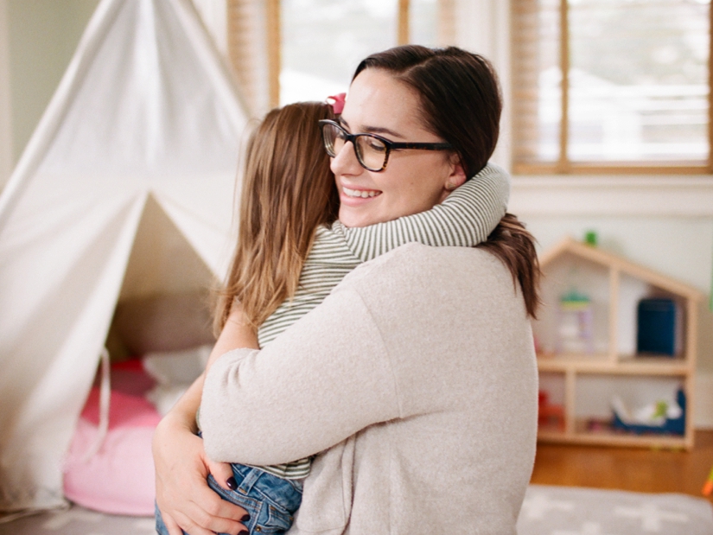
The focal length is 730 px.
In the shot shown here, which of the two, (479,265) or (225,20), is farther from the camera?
(225,20)

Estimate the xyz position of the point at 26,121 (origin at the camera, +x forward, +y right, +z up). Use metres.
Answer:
(2.83, -1.27, 0.56)

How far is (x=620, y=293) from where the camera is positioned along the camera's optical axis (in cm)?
285

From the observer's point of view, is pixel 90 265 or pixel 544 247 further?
pixel 544 247

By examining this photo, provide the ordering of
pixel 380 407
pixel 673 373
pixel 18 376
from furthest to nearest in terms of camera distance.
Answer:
pixel 673 373
pixel 18 376
pixel 380 407

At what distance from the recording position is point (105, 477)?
2.11 meters

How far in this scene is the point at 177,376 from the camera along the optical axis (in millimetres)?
2457

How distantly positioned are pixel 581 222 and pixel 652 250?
0.96 ft

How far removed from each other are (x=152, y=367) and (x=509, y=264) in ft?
5.96

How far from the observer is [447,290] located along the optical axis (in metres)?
0.84

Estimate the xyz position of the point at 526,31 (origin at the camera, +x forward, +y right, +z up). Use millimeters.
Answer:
(2863, 675, 935)

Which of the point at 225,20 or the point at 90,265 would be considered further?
the point at 225,20

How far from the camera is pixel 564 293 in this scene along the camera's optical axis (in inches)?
114

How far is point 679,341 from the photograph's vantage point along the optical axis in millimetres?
2764

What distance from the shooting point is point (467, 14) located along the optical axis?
9.42 ft

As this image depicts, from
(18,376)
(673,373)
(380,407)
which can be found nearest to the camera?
(380,407)

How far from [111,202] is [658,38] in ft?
6.83

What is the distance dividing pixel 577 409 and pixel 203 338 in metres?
1.52

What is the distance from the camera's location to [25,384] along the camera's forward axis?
6.77 ft

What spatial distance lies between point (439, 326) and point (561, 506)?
62.7 inches

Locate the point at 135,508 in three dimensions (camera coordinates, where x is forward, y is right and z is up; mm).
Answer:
(2094, -632, -689)

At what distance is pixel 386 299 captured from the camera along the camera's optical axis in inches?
32.0

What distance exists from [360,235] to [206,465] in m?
0.38
